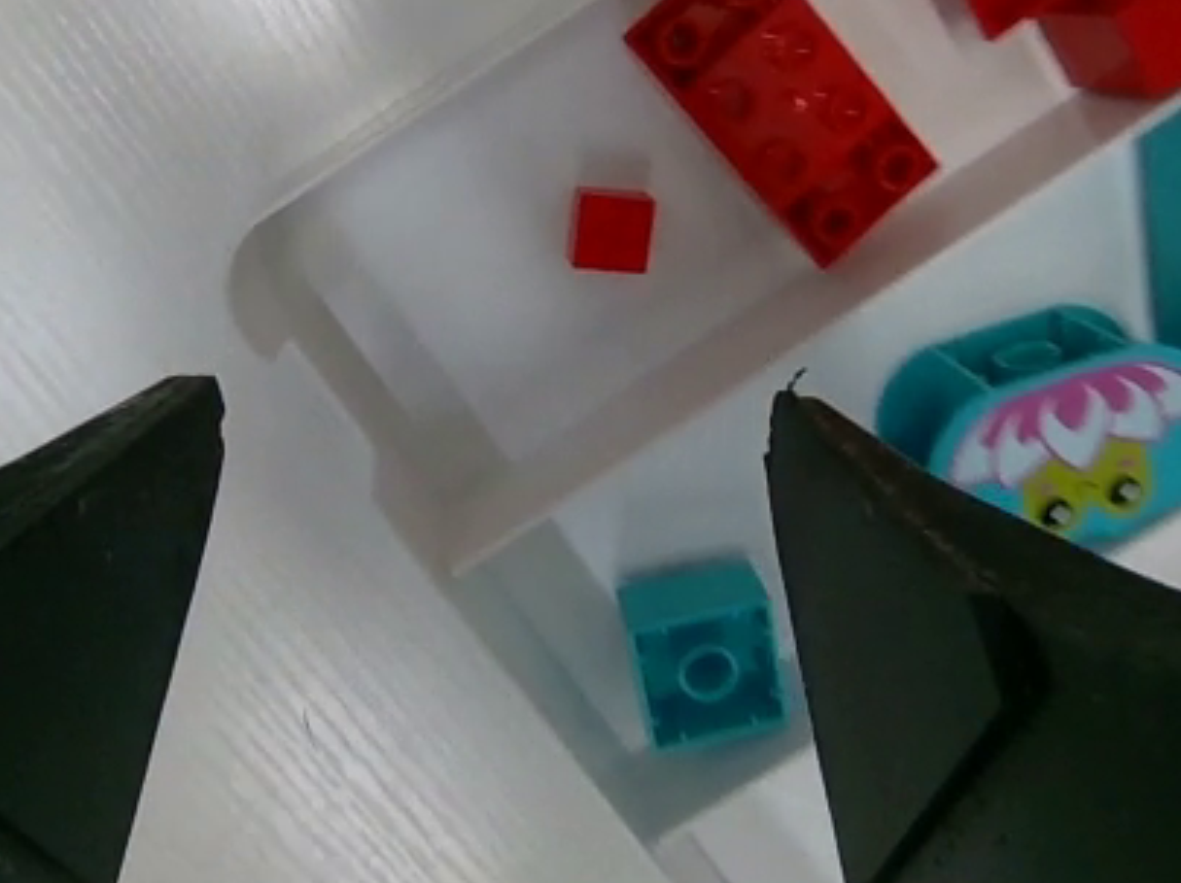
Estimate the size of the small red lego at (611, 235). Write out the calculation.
Actual span ≈ 1.6 cm
Edges: (608, 269), (616, 190)
Span in pixels = √((616 − 608)² + (269 − 190)²) = 79 px
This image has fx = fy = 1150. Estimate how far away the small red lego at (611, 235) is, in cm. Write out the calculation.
Depth = focal length × actual span ÷ span in pixels = 1150 × 1.6 ÷ 79 = 23.3 cm
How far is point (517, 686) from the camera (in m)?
0.272
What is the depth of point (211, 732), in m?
0.269
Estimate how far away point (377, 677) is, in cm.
27.0
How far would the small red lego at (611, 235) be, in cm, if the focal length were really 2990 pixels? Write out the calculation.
Depth = focal length × actual span ÷ span in pixels = 2990 × 1.6 ÷ 79 = 60.6 cm
